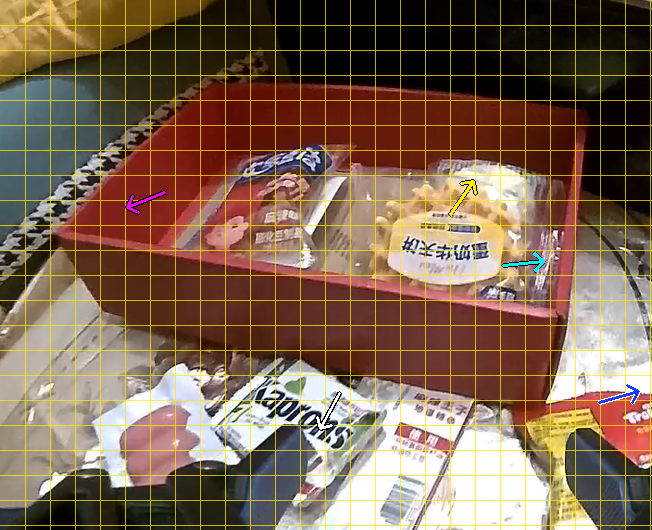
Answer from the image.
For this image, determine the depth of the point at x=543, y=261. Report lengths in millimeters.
257 millimeters
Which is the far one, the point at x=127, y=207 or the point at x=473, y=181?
the point at x=127, y=207
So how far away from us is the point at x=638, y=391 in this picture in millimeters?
238 millimeters
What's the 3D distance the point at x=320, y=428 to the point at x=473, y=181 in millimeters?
159 millimeters
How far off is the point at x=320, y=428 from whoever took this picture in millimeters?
240 millimeters
